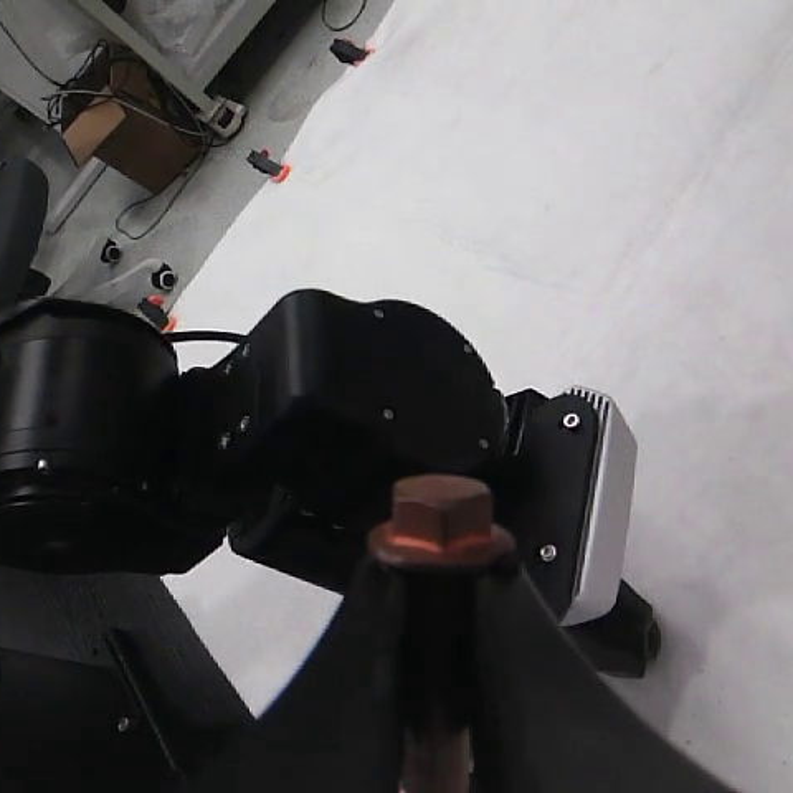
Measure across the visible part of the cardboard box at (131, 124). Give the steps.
Physical size ≈ 29.4 cm
Endpoints: (78, 165), (165, 99)
Size in pixels = sqrt((165 - 78)^2 + (165 - 99)^2) = 109 px
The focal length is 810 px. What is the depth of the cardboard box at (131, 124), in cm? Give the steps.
Distance from the camera = focal length * physical size / size in pixels = 810 * 29.4 / 109 = 218.5 cm
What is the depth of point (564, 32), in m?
0.583
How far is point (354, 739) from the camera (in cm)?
7.2
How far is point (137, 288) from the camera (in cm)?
212.8
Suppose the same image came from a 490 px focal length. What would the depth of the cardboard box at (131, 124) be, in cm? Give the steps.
Distance from the camera = focal length * physical size / size in pixels = 490 * 29.4 / 109 = 132.2 cm
